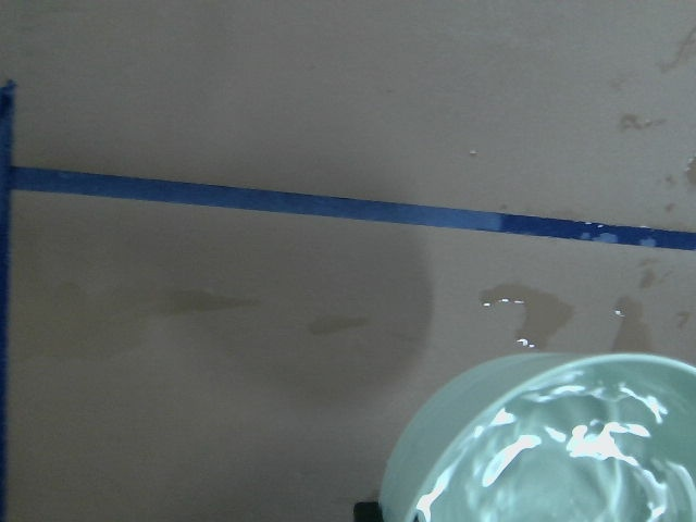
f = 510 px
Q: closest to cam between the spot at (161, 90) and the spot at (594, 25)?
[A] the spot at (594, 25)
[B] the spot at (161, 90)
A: [B] the spot at (161, 90)
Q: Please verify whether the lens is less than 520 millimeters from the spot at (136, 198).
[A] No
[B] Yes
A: [B] Yes
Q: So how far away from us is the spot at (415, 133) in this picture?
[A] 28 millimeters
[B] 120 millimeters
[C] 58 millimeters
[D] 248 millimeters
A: [D] 248 millimeters
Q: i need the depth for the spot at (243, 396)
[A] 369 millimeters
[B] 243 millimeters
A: [B] 243 millimeters
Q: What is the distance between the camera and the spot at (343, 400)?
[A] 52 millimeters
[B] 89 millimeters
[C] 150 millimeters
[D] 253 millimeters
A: [D] 253 millimeters
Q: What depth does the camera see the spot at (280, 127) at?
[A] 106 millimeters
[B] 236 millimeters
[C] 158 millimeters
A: [B] 236 millimeters
